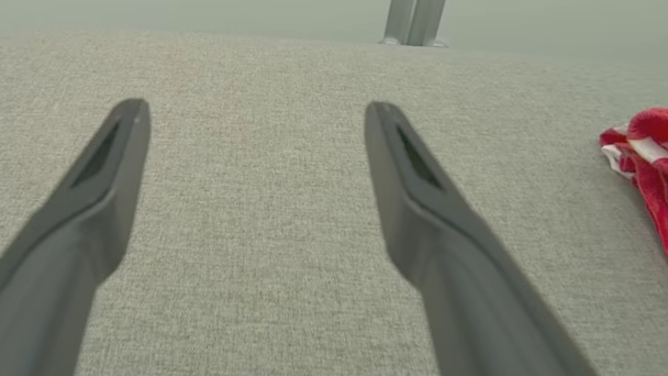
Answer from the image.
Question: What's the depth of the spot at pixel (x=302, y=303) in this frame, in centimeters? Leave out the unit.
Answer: 24.5

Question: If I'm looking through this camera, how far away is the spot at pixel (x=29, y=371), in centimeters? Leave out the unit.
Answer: 6.1

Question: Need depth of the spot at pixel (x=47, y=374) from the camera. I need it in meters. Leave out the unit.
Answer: 0.065

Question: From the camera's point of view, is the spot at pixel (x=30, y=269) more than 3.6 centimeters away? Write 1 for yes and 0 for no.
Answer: 1

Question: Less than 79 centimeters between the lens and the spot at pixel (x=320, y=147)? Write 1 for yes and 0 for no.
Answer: 1

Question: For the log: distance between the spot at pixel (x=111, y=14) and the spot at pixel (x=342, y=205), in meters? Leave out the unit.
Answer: 0.581

